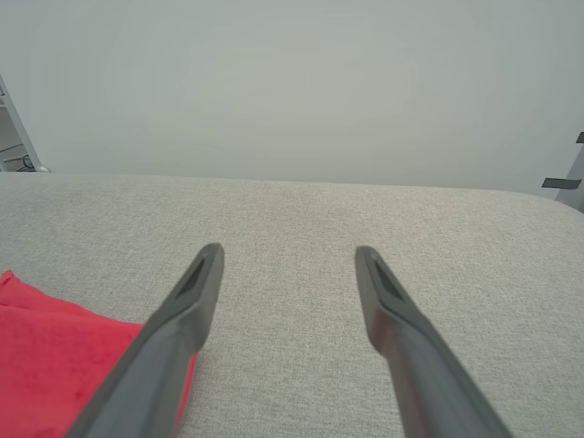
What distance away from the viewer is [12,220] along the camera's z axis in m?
0.386

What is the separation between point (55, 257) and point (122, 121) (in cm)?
47.5

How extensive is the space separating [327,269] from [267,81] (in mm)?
432

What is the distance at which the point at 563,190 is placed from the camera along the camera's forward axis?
0.657 metres

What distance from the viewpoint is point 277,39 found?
56.8 cm

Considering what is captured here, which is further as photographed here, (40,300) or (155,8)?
(155,8)

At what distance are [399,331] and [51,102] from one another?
0.895 meters

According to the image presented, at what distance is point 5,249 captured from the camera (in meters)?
0.337

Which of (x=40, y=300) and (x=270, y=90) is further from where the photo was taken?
(x=270, y=90)

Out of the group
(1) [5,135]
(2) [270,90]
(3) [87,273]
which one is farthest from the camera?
(1) [5,135]

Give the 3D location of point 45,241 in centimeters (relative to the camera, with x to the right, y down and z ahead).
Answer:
(-27.3, 2.5, 34.8)

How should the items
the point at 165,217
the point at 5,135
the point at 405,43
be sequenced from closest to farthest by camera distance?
the point at 165,217 < the point at 405,43 < the point at 5,135

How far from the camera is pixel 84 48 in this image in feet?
2.046

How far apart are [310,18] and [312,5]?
1.8 cm

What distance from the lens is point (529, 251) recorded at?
351 mm

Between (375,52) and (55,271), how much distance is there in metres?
0.557

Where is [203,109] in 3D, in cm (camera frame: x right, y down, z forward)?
(-17.9, -22.1, 66.2)

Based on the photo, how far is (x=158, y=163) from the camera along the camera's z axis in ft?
2.484

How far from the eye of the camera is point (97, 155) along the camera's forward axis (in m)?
0.774

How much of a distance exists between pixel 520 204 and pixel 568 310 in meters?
0.196

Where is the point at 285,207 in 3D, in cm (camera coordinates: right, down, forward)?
(-0.9, -1.4, 41.4)

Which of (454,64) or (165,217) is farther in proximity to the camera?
(454,64)

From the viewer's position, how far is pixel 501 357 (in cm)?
24.6
